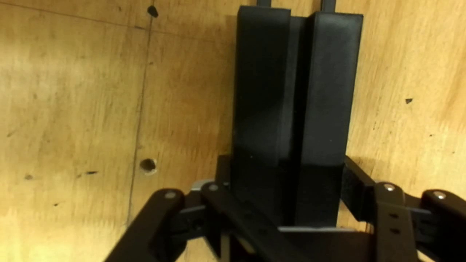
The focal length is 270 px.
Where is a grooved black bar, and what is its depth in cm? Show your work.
Pixel: (263, 33)
Edges: (233, 113), (281, 115)
Apparent size = √((281 - 233)² + (115 - 113)²) = 48 px
Actual size ≈ 2.5 cm
Distance = focal length × actual size / apparent size = 270 × 2.5 / 48 = 14.1 cm
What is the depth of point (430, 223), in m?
0.112
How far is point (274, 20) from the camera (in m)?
0.131
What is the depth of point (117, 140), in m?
0.161
